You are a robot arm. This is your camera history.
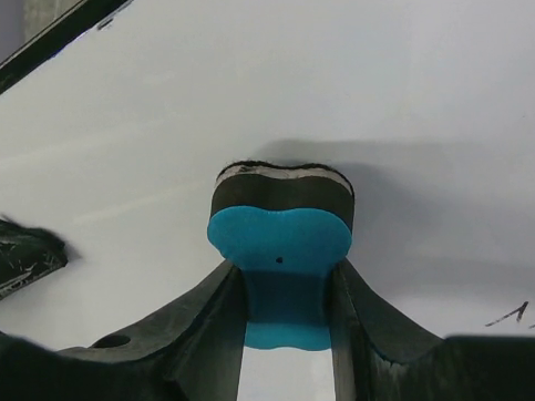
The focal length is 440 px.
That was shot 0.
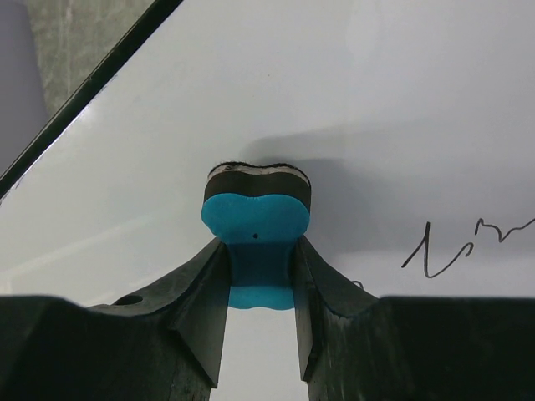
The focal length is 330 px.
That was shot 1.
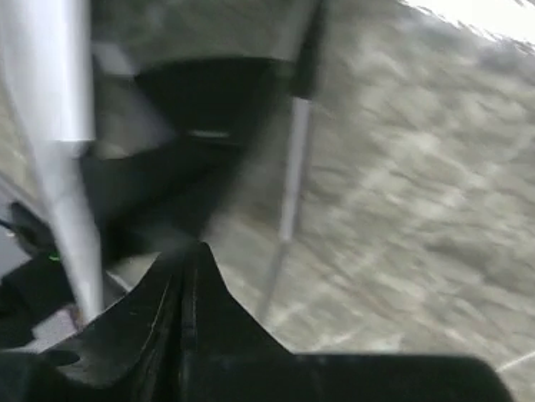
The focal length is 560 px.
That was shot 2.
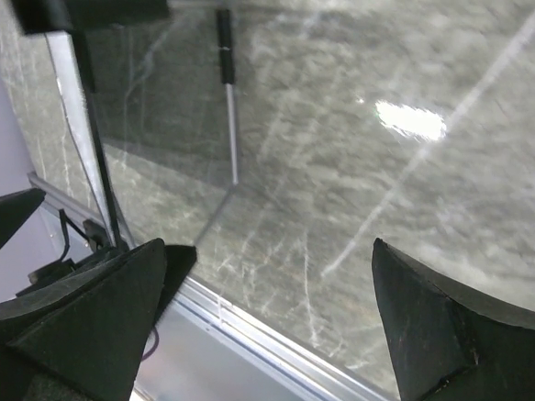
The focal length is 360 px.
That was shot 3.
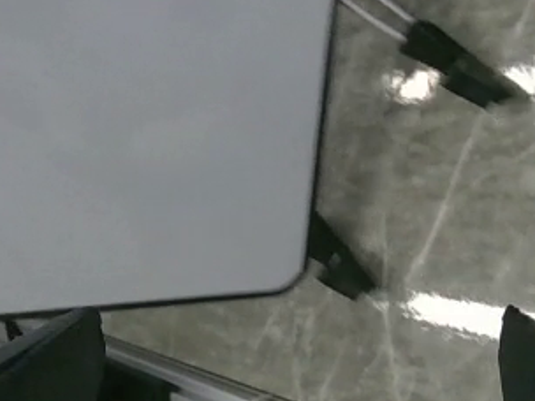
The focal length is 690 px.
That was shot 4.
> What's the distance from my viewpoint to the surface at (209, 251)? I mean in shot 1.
4.4 inches
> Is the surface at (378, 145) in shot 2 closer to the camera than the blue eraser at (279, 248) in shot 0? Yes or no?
No
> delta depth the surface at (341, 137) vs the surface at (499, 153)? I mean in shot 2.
1.8 inches
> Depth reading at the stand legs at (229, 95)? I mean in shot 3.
11.9 inches
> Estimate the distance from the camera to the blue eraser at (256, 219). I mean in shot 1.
4.4 inches
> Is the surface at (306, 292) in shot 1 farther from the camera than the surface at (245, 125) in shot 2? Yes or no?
No
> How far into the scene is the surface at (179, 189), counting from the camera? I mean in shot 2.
4.3 inches
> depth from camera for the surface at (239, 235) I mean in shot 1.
4.5 inches
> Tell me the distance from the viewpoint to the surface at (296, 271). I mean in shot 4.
17.4 inches
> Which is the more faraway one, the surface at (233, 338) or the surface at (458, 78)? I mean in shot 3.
The surface at (233, 338)
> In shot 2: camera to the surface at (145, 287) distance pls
4.1 inches
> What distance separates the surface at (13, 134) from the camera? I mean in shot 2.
20.3 inches
